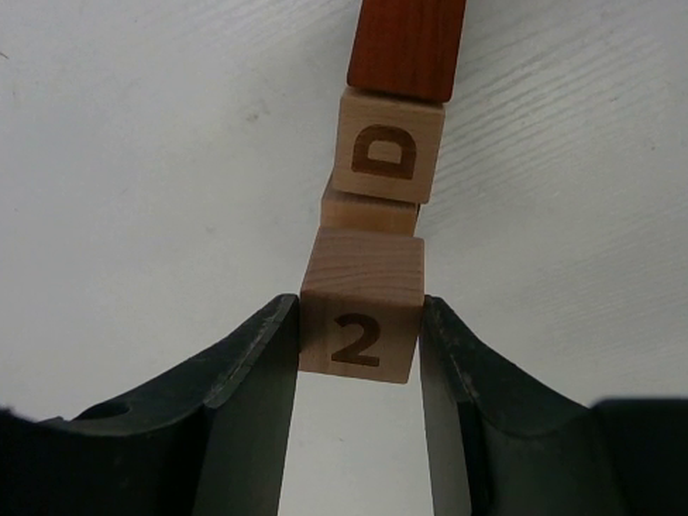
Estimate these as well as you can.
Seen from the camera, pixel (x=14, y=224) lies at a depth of 10.6 inches.
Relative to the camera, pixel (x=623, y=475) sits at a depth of 1.3 inches.
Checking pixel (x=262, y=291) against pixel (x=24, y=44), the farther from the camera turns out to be pixel (x=262, y=291).
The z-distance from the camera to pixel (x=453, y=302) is 10.1 inches.
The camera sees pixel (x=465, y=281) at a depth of 9.8 inches.
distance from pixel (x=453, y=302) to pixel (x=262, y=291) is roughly 3.6 inches
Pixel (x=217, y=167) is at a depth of 9.3 inches.
